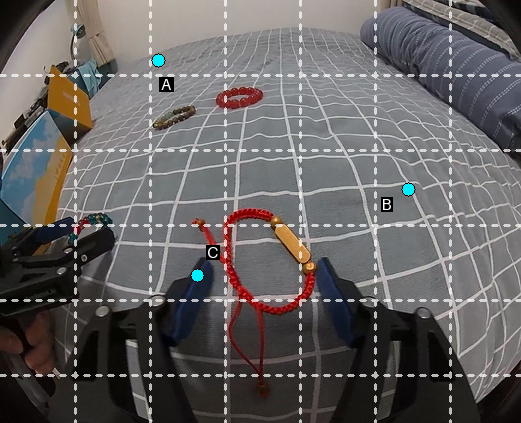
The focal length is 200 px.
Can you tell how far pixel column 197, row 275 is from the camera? approximately 9.3 centimetres
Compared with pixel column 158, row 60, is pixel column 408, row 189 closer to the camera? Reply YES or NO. YES
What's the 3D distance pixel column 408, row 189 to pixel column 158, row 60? approximately 114.6 centimetres
